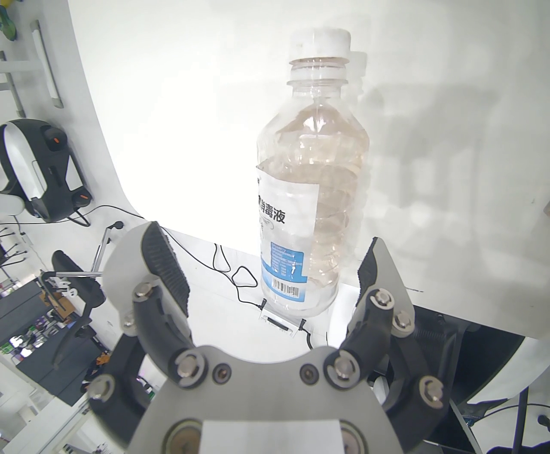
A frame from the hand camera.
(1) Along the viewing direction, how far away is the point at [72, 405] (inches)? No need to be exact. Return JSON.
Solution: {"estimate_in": 154}
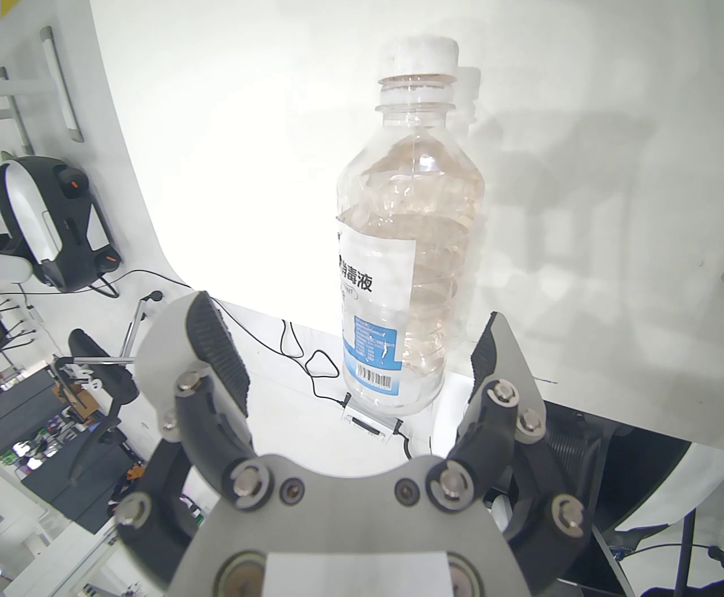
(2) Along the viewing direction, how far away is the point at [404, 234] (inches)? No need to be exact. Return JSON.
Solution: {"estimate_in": 4}
